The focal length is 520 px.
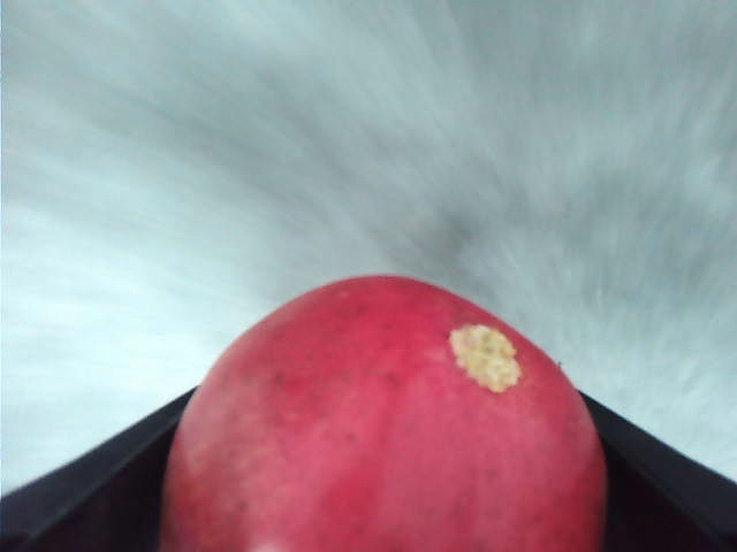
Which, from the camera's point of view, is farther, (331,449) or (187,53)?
(187,53)

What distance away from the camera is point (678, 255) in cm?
13.1

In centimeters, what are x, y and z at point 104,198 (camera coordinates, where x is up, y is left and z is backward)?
(2.1, 7.6, -14.5)

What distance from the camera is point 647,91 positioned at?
11.5 centimetres

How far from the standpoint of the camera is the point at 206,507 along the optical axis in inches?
2.64

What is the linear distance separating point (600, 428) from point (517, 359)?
0.030 metres

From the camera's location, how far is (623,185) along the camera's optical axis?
125mm

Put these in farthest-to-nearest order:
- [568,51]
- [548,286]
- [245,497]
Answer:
[548,286], [568,51], [245,497]

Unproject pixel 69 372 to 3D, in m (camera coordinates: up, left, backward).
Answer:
(-0.032, 0.103, -0.174)

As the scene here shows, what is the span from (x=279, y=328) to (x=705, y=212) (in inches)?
4.15

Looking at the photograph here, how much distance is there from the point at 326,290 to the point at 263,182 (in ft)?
0.183

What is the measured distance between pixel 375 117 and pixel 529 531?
0.308ft

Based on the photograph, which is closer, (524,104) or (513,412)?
(513,412)

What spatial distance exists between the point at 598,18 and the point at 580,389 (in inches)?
3.82

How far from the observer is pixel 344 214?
0.138 meters

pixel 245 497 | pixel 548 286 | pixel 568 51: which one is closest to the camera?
pixel 245 497

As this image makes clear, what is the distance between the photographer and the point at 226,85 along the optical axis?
12.7cm

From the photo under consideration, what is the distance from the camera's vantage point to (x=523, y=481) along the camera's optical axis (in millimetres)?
69

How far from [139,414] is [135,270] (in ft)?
0.182

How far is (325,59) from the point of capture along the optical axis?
121 millimetres

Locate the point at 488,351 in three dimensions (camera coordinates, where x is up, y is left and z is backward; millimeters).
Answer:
(-12, -17, -80)

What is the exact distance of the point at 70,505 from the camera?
0.239 feet

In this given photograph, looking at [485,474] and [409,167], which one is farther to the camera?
[409,167]
